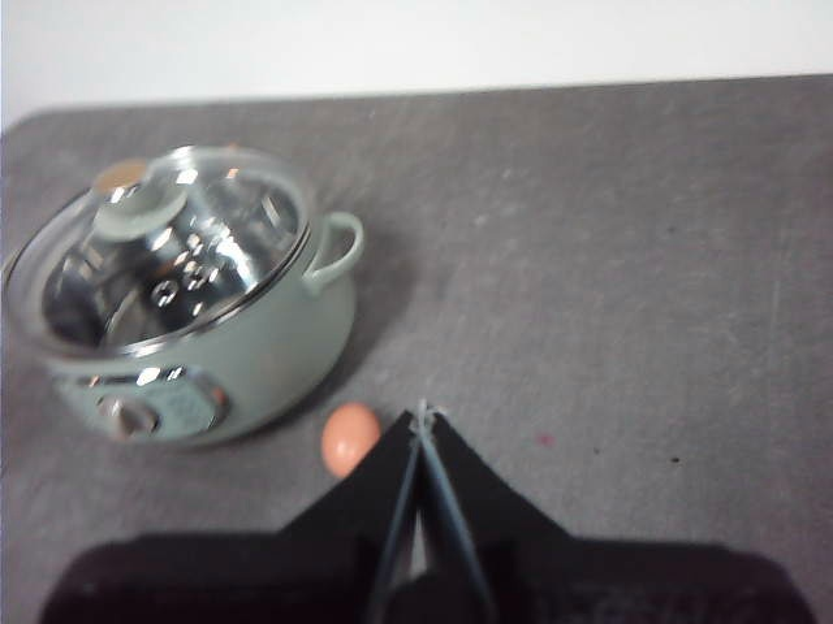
Is the pot at (184, 299) too wide for the jaws at an opening of 58cm? Write 1 for yes and 0 for no.
Answer:
0
Regarding the picture, is the egg down or up from the pot at (184, 299)?
Answer:
down
To get to the egg, what vertical direction in the photo does the lid need to move in?
Answer:
down
